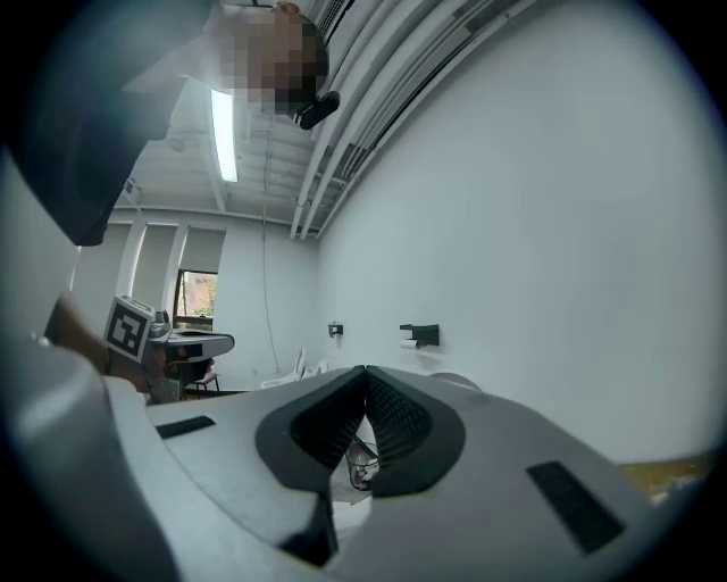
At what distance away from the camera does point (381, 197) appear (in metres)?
1.34

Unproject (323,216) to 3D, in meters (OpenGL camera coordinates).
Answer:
(-0.757, 1.190, -2.849)

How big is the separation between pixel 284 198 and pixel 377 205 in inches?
75.14

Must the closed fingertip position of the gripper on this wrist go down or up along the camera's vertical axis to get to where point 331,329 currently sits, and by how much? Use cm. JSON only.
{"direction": "down", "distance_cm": 42.1}

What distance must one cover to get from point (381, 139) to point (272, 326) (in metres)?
2.76

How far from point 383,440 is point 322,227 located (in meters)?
2.91

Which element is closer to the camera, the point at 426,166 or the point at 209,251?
the point at 426,166

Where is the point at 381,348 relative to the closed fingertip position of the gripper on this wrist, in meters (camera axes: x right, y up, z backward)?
(0.105, -0.381, -1.031)

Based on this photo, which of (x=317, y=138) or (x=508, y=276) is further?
(x=317, y=138)

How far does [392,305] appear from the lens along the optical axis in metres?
1.08

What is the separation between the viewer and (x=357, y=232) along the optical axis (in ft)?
5.49

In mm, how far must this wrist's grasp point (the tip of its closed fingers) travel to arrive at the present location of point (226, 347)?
243

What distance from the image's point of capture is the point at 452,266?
2.387ft

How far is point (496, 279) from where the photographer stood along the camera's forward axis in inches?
21.61

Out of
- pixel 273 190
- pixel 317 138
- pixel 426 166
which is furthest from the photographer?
pixel 273 190

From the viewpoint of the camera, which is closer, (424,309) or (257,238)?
(424,309)

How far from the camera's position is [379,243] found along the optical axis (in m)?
1.28

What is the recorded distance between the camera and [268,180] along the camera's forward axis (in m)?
2.04

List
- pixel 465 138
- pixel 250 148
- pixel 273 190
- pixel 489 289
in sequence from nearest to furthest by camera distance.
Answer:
pixel 489 289 < pixel 465 138 < pixel 250 148 < pixel 273 190

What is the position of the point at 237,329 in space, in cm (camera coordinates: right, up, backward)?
(-193.3, -66.4, -221.0)

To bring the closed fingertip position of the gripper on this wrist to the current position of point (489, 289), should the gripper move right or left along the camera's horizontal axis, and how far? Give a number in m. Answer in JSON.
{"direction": "right", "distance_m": 0.467}

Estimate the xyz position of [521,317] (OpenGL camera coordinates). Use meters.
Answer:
(0.514, -0.109, -0.455)

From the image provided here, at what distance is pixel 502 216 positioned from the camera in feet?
1.75

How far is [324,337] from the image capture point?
228.7 cm

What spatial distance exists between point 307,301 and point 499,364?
272.1cm

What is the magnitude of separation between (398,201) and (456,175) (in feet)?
1.53

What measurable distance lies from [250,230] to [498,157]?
11.049 ft
